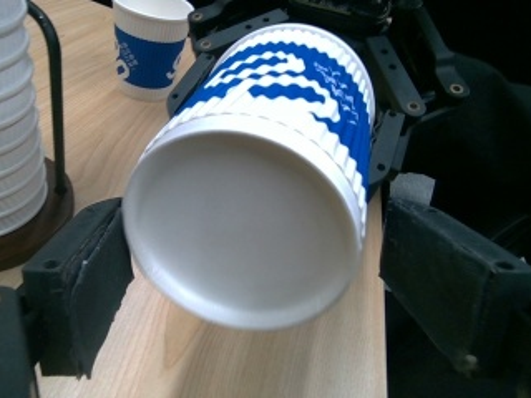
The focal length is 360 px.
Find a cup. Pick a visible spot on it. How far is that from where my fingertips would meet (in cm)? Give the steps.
Where the fingertips would meet: pixel (248, 223), depth ≈ 11.4 cm
Cup: pixel (150, 20), depth ≈ 32.5 cm
Forward = object depth - fingertip depth = 32.5 - 11.4 = 21.1 cm
Right of the fingertips ≈ -7.1 cm
Down from the fingertips ≈ -16.9 cm
Total distance = sqrt(forward^2 + right^2 + down^2) = sqrt(21.1^2 + (-7.1)^2 + (-16.9)^2) = 28.0 cm
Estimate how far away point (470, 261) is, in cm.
6.6
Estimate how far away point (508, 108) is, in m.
0.271
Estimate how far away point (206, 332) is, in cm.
21.7
